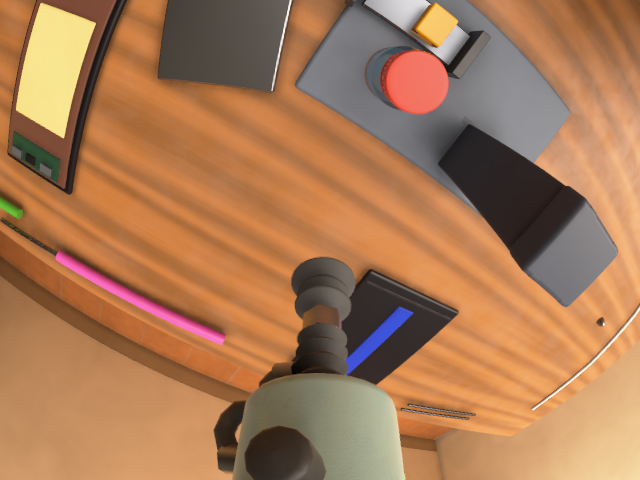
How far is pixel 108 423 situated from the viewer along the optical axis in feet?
4.039

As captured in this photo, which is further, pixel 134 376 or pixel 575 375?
pixel 134 376

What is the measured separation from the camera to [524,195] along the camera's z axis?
0.589 ft

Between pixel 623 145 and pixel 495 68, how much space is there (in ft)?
0.780

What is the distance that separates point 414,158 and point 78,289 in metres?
1.919

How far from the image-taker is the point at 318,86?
27.1cm

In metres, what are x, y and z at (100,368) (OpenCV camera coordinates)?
(-1.238, 0.725, 1.424)

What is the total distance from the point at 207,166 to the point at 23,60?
288 mm

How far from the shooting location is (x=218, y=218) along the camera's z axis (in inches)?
13.92

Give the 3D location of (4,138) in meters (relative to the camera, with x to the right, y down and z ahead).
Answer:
(-0.449, -0.144, 0.284)

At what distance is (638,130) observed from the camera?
0.265 meters

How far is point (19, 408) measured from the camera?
0.944m

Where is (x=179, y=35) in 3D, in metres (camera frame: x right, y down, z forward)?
(-0.130, -0.190, 0.238)

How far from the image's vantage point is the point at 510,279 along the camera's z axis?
0.397 m

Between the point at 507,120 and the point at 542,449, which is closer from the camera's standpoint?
the point at 507,120

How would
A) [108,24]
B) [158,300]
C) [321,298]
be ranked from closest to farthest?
[321,298]
[108,24]
[158,300]

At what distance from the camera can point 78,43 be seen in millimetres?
224

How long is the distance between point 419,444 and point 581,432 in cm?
135.4

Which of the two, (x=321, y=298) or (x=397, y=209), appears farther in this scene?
(x=397, y=209)

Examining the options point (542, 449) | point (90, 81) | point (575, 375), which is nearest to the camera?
point (90, 81)

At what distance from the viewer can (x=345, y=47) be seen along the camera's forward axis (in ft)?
0.824

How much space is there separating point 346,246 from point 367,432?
0.317 m

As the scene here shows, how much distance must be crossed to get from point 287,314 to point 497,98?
1.209 ft
